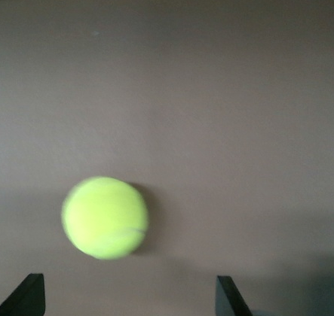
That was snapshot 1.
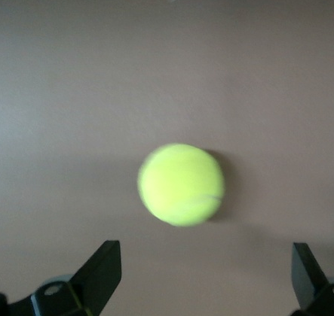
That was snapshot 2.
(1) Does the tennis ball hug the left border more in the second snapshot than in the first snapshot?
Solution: No
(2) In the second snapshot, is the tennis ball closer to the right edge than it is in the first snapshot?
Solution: Yes
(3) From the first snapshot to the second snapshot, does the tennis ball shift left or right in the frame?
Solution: Right
